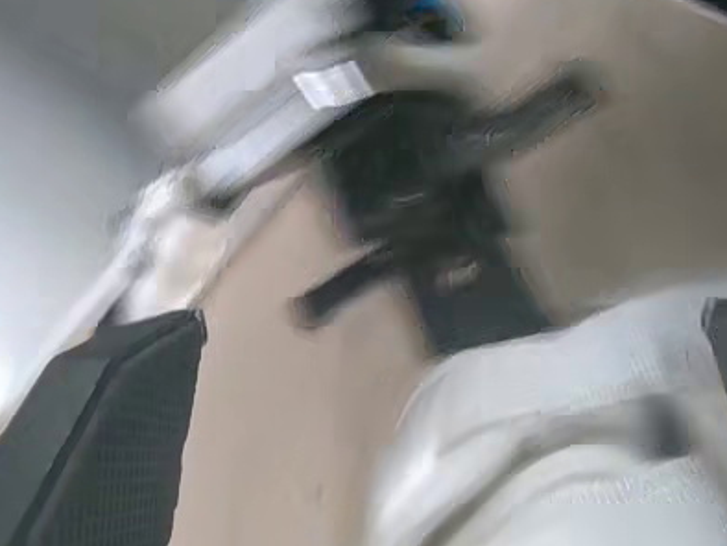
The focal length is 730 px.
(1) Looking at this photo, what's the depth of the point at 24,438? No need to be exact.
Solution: ~0.07 m
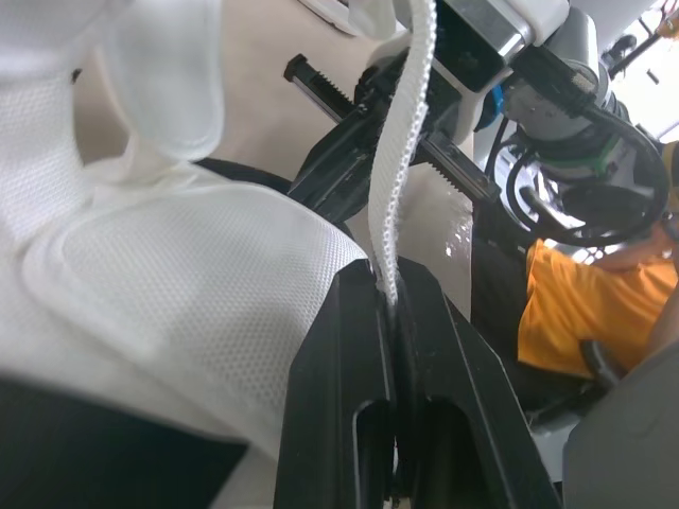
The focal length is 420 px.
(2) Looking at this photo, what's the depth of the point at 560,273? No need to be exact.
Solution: ~0.90 m
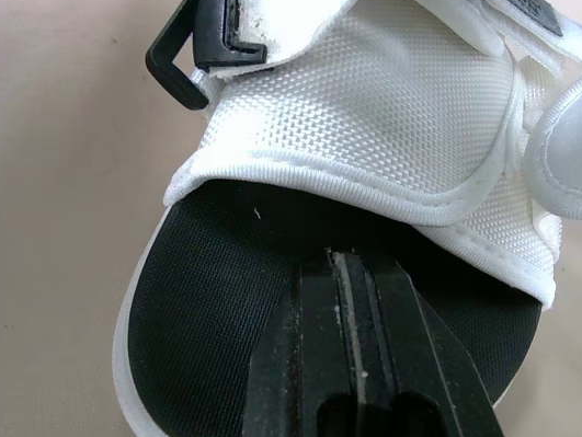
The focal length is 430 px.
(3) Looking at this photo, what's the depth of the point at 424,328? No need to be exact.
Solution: ~0.06 m
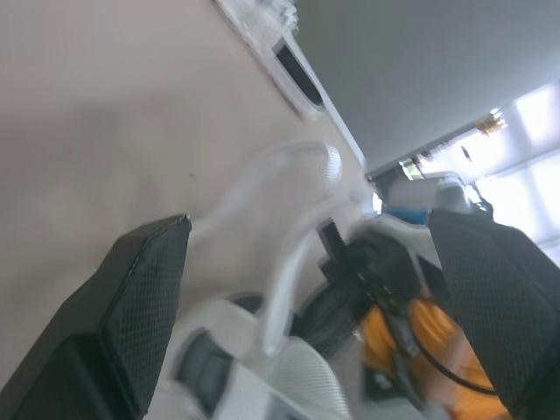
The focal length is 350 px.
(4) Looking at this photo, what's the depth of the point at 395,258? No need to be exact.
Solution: ~0.22 m
